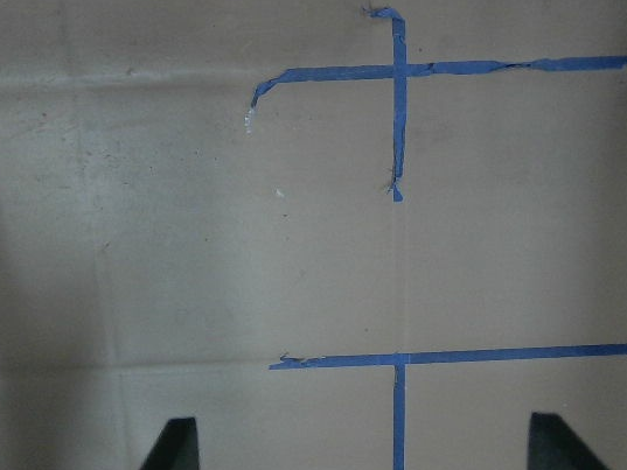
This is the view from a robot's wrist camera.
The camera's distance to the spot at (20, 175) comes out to 43.5 centimetres.
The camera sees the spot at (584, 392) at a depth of 48.3 centimetres.
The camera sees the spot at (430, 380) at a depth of 47.9 centimetres.
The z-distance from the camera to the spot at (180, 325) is 46.5 centimetres.
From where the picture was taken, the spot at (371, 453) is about 49.5 centimetres away.
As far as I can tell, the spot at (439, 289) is 46.0 centimetres from the camera.
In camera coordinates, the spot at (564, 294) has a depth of 46.2 centimetres.
